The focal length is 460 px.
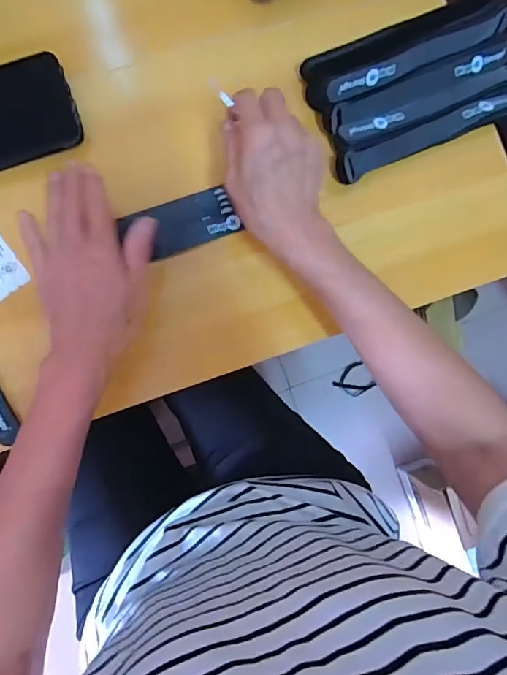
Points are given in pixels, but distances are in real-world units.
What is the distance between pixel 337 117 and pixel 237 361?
0.24 metres

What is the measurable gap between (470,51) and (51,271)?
1.386 feet

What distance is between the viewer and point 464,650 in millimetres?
213

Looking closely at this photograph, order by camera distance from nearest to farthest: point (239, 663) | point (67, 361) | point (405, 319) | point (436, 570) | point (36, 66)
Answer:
1. point (239, 663)
2. point (436, 570)
3. point (67, 361)
4. point (405, 319)
5. point (36, 66)

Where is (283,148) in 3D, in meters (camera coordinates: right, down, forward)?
(0.022, -0.138, 0.334)

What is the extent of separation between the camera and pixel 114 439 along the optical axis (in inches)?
19.42

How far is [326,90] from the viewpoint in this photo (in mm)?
401

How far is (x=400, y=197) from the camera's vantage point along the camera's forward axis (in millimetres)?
488

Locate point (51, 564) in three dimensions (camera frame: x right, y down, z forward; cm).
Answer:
(-13.4, 15.0, 30.1)

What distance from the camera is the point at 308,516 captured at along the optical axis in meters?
0.40

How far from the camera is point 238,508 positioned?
0.42 meters

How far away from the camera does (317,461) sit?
0.52m

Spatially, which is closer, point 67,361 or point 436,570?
point 436,570

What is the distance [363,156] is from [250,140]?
13.5 centimetres

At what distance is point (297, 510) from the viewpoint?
41.2 centimetres

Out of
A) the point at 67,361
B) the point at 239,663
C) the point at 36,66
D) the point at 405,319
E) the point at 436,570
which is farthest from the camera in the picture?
the point at 36,66

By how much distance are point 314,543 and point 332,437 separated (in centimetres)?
61.3

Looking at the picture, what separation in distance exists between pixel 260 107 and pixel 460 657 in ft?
1.17

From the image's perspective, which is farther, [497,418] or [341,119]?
[341,119]

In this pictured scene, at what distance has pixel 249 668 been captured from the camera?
9.05 inches

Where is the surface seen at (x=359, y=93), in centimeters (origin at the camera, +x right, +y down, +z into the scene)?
(9.4, -21.7, 41.0)

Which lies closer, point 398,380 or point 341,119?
point 398,380

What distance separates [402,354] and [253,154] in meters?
0.18
